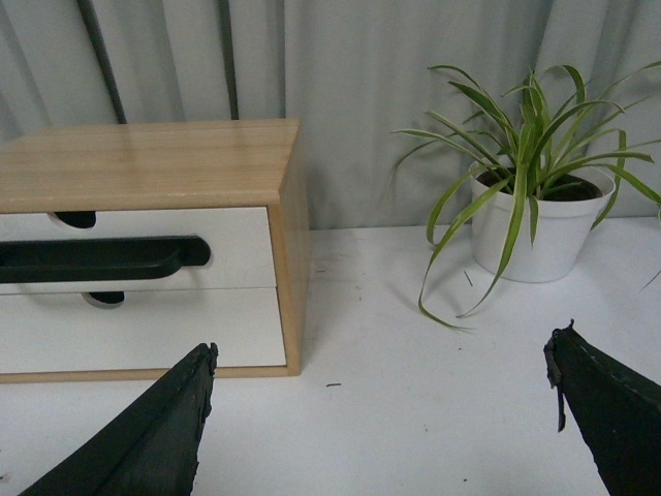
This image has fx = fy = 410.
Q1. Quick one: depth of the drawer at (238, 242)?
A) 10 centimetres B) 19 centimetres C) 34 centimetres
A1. C

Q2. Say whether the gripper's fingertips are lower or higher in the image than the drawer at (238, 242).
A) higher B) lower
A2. B

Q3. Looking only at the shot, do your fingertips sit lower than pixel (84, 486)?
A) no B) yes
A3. A

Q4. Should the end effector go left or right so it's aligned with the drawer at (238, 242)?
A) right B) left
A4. B

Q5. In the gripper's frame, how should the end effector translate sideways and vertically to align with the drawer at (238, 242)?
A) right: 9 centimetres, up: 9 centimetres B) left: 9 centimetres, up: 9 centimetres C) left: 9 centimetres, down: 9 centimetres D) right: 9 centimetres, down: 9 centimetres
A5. C

